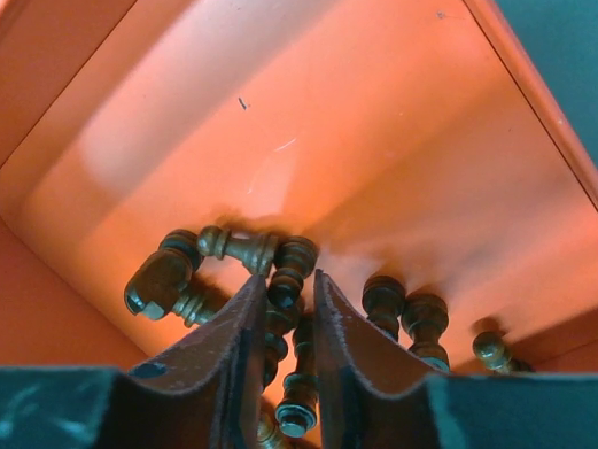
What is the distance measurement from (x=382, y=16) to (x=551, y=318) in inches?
4.63

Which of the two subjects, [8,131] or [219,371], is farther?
[8,131]

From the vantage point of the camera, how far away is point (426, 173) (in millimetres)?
142

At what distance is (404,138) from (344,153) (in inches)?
0.75

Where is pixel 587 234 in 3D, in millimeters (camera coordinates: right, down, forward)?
(92, 3, 141)

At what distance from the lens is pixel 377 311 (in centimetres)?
15.3

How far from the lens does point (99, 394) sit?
3.4 centimetres

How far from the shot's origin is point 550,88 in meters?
0.13

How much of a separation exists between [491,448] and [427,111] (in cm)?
11.6

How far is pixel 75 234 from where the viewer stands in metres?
0.18

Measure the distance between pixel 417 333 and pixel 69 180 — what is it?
0.14 metres

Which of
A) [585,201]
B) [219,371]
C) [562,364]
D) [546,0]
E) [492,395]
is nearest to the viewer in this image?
[492,395]

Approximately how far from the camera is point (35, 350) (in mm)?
170

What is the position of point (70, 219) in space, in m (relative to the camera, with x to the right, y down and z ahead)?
(-0.091, -0.002, 0.178)

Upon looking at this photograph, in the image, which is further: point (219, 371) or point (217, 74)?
point (217, 74)

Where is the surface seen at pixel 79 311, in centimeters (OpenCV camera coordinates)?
(-9.4, 3.7, 19.3)

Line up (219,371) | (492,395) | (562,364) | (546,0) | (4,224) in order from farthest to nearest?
1. (4,224)
2. (562,364)
3. (546,0)
4. (219,371)
5. (492,395)

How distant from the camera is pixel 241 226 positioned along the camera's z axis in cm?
16.5

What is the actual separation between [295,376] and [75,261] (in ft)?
0.35

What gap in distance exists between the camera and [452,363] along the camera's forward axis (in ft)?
0.58

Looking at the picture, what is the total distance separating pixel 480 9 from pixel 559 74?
3.0 centimetres

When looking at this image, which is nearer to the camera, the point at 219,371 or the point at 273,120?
the point at 219,371

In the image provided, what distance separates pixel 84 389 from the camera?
34 mm
